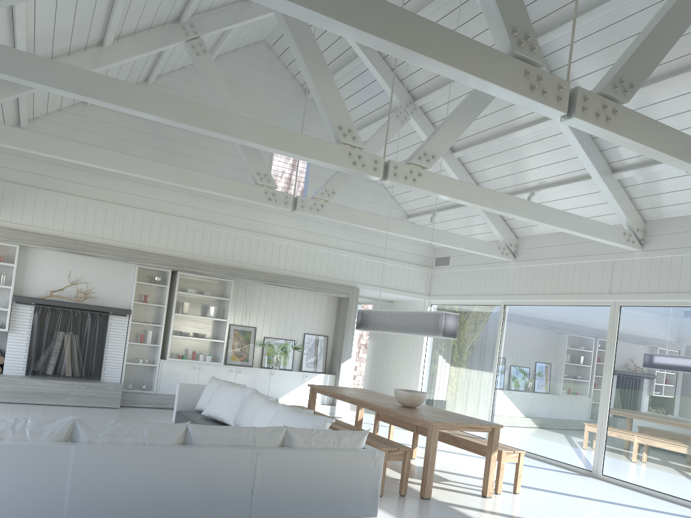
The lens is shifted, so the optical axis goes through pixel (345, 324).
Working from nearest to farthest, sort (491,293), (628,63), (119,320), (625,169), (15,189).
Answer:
(628,63), (625,169), (15,189), (119,320), (491,293)

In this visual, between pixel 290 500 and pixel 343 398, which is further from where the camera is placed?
pixel 343 398

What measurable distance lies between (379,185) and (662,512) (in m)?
7.26

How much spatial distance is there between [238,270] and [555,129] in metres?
5.29

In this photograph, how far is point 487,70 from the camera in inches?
140

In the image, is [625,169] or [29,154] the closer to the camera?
[625,169]

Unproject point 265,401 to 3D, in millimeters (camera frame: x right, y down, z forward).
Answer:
(-843, 816, 6270)

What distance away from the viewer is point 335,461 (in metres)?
4.59

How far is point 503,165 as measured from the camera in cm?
874

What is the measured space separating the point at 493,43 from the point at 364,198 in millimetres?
4311

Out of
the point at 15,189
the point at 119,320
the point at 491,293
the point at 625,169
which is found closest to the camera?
the point at 625,169

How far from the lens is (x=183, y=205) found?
31.4ft

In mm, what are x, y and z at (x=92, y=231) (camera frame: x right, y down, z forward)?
(-3800, -1403, 8945)

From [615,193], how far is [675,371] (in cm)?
233

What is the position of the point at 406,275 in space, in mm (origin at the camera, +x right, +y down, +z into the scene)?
(1192, -952, 11611)

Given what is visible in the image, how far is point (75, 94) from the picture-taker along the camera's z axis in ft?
15.1

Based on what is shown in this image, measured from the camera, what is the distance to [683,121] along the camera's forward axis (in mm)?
6395

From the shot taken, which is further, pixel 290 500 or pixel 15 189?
pixel 15 189

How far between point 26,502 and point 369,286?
8159 mm

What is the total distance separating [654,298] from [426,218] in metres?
4.58

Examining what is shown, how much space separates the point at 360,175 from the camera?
5.91 m

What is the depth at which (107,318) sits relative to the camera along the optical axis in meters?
10.0

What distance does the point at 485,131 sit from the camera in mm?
8436
